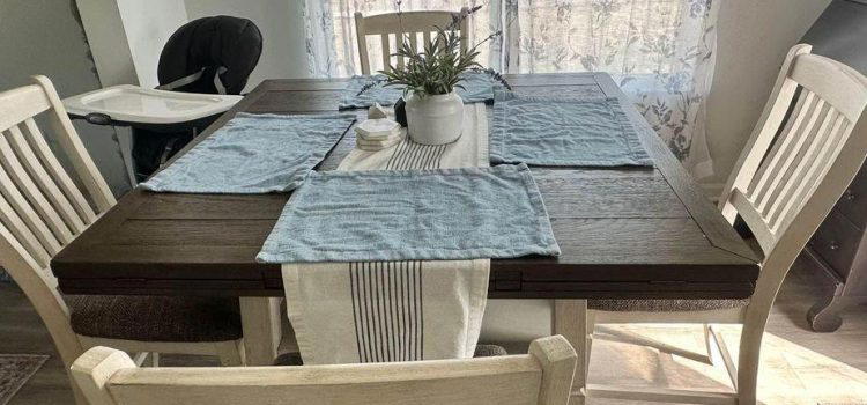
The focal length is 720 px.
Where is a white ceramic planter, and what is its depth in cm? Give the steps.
Location: (435, 118)
Edges: (407, 122), (462, 115)
Apparent size = sqrt((462 - 407)^2 + (122 - 115)^2) = 55 px
True size ≈ 12.4 cm
Distance from the camera = focal length * true size / apparent size = 720 * 12.4 / 55 = 162.3 cm
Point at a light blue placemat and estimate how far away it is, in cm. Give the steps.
Location: (412, 218)
Edges: (278, 222), (543, 211)
Apparent size = sqrt((543 - 278)^2 + (222 - 211)^2) = 265 px
True size ≈ 47.9 cm
Distance from the camera = focal length * true size / apparent size = 720 * 47.9 / 265 = 130.1 cm
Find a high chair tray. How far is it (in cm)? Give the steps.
Location: (147, 105)
Edges: (64, 105), (235, 103)
Apparent size = sqrt((235 - 64)^2 + (105 - 103)^2) = 171 px
True size ≈ 50.4 cm
Distance from the camera = focal length * true size / apparent size = 720 * 50.4 / 171 = 212.2 cm
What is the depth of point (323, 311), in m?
1.202
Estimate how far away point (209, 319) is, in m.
1.520
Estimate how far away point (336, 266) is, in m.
1.178
